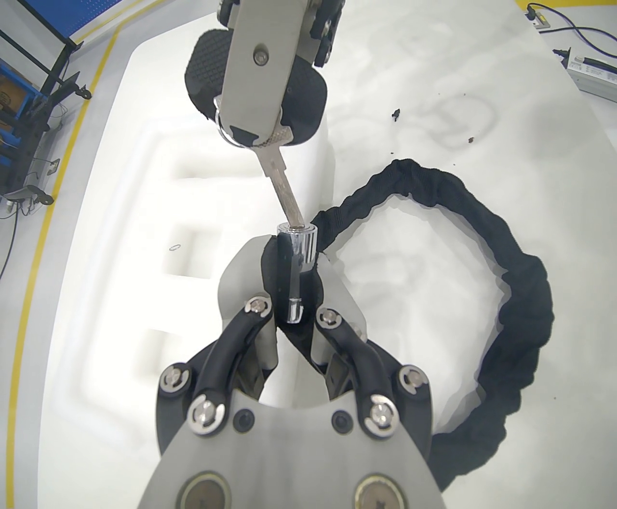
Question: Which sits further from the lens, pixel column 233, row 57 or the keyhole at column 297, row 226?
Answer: The keyhole at column 297, row 226

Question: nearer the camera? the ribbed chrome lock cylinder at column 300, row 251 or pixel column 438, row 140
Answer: The ribbed chrome lock cylinder at column 300, row 251

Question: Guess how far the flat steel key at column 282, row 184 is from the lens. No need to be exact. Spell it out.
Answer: One hundred eight millimetres

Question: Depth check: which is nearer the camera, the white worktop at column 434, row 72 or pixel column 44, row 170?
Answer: The white worktop at column 434, row 72

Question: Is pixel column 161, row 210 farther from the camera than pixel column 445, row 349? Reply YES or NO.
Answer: YES

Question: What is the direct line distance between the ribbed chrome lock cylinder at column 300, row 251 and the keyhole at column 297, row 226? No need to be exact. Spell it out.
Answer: Fourteen millimetres

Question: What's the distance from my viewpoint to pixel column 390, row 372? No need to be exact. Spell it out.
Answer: Seventy-seven millimetres

